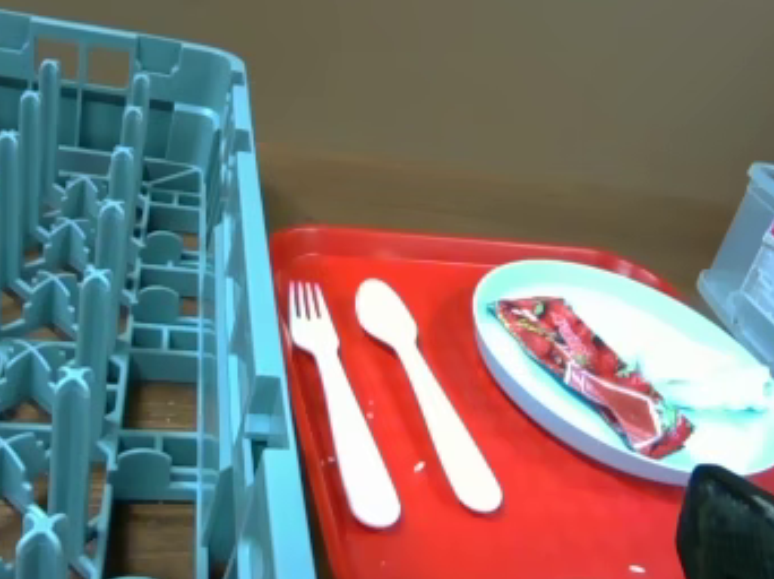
**Question:** Give the lateral move that would center the gripper on the red tray at 394,559.
**Answer:** 26 mm right

**Question:** on the wrist cam picture how far up or down is the red tray at 394,559 from where the fingers aim
**Answer:** 167 mm down

**Question:** How far does the arm still need to advance before the fingertips are even with the red tray at 394,559?
**Answer:** Roughly 133 mm

